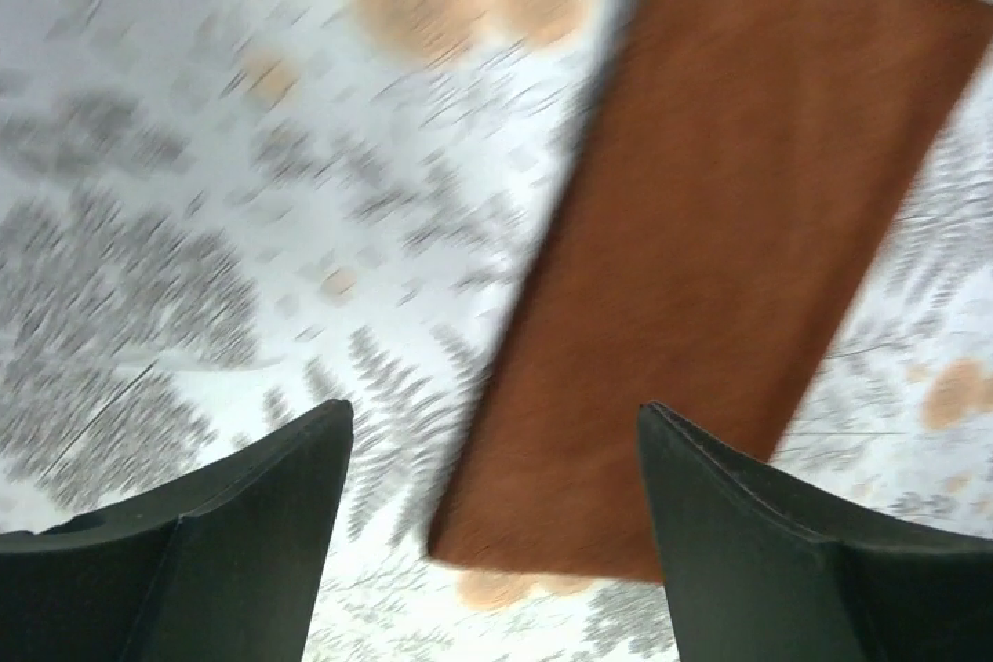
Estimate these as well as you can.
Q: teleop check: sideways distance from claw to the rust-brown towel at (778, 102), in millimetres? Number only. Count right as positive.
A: +115
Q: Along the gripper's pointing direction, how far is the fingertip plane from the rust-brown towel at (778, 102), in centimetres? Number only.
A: 14.9
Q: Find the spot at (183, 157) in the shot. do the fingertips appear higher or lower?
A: lower
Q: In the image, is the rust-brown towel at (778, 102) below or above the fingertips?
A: above
